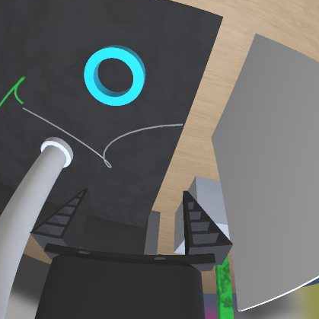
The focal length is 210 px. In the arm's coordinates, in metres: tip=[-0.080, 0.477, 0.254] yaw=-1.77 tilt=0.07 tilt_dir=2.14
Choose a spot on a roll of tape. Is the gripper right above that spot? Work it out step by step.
Roll of tape: at (106, 93)
Going straight down, the gripper lands at: (162, 65)
Offset right in the image ≈ -0.109 m
Offset up in the image ≈ -0.047 m
Image right, in the arm's axes = (cos(yaw), sin(yaw)) = (cos(-1.77), sin(-1.77)) = (-0.198, -0.980)
Image up, in the arm's axes = (-sin(yaw), cos(yaw)) = (0.980, -0.198)
Move = offset right × image right + offset up × image up = -0.109 × (-0.198, -0.980) + (-0.047) × (0.980, -0.198) = (-0.024, 0.116) m
Goal = tip + move = (-0.080, 0.477) + (-0.024, 0.116) = (-0.104, 0.593) m
Distance to move = √((-0.024)² + 0.116²) = 0.118 m
Lined up (within 0.02 m)? 0.118 ≥ 0.02, so no
